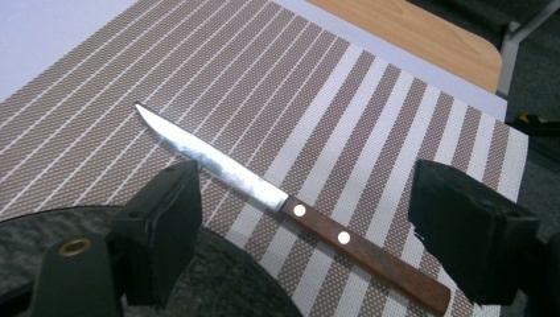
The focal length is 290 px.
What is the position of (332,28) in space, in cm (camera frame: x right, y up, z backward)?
(4.3, 10.6, -23.4)

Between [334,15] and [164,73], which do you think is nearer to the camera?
[164,73]

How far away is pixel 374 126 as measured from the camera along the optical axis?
0.198 metres

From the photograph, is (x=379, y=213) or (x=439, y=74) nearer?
(x=379, y=213)

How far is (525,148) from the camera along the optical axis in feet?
0.684

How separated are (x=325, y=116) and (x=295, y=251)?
9.1 centimetres

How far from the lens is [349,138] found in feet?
0.627

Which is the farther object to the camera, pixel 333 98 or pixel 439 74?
pixel 439 74

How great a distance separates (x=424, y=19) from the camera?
29.0 centimetres

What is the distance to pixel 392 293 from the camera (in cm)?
15.3

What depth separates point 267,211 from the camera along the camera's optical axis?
162 mm

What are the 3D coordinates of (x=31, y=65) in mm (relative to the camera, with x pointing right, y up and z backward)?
(-155, 58, -178)

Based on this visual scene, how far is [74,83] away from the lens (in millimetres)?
177

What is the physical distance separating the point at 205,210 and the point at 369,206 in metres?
0.096

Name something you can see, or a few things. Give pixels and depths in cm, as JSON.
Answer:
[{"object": "knife", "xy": [218, 161], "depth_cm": 16.6}, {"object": "dark round plate", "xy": [218, 278], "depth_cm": 12.7}, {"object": "striped placemat", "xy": [297, 85], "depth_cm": 20.3}]

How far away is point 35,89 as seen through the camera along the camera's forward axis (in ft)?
0.562

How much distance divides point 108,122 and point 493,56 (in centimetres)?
34.1

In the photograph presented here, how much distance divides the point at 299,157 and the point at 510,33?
1.665 metres
